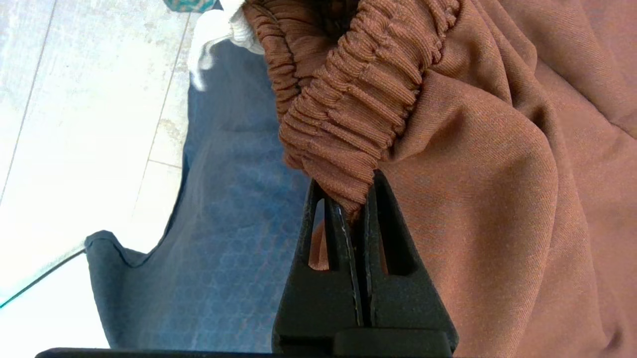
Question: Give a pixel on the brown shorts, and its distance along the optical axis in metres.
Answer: [497, 174], 0.12 m

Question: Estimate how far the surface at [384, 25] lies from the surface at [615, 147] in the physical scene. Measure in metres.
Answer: 0.16

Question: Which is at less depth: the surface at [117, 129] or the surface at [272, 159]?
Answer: surface at [272, 159]

